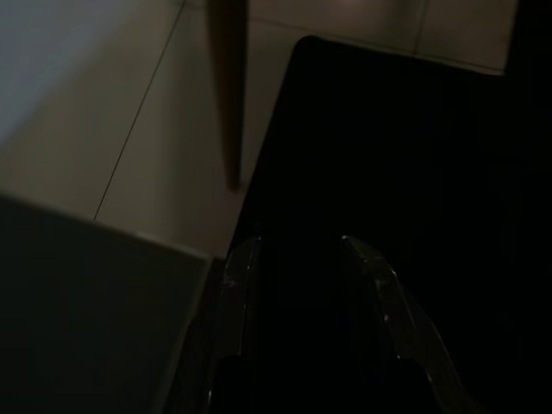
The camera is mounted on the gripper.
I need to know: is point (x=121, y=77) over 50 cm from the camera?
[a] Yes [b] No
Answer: a
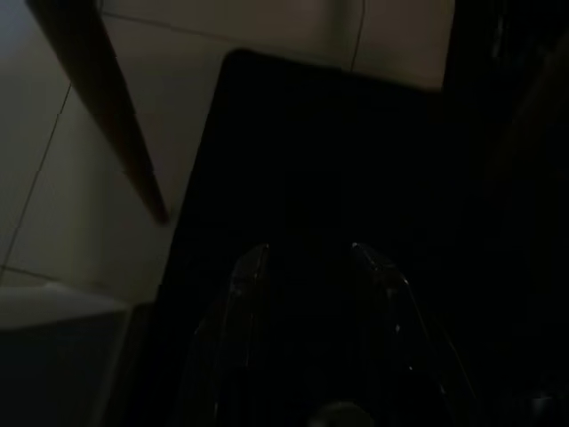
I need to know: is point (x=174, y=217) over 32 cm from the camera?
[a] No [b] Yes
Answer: b
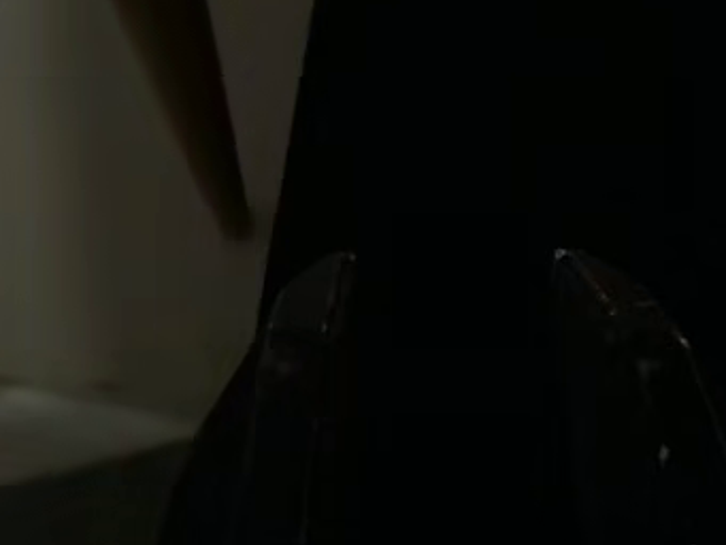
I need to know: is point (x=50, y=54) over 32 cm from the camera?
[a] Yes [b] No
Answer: a
